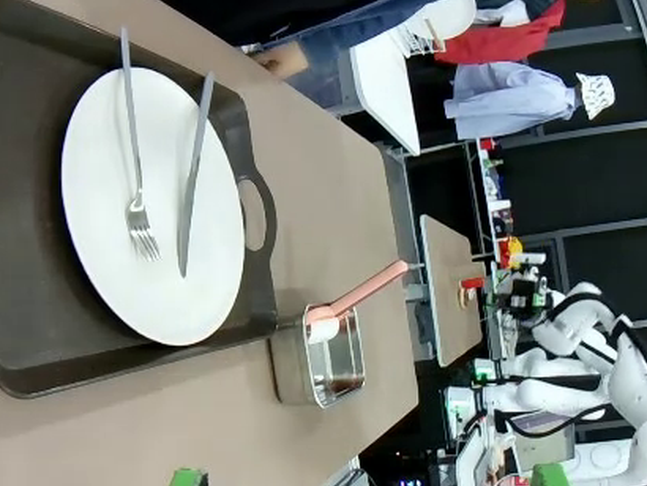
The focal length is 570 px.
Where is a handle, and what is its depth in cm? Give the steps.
Location: (398, 269)
Edges: (333, 311), (406, 263)
Apparent span = sqrt((406 - 333)**2 + (311 - 263)**2) = 87 px
Real span ~ 10.8 cm
Depth = focal length * real span / apparent span = 570 * 10.8 / 87 = 70.8 cm
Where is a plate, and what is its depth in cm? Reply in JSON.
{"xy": [169, 308], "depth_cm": 48.4}
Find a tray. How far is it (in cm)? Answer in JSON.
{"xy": [51, 336], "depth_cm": 37.2}
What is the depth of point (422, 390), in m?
2.100
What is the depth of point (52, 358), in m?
0.369
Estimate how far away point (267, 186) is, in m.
0.675
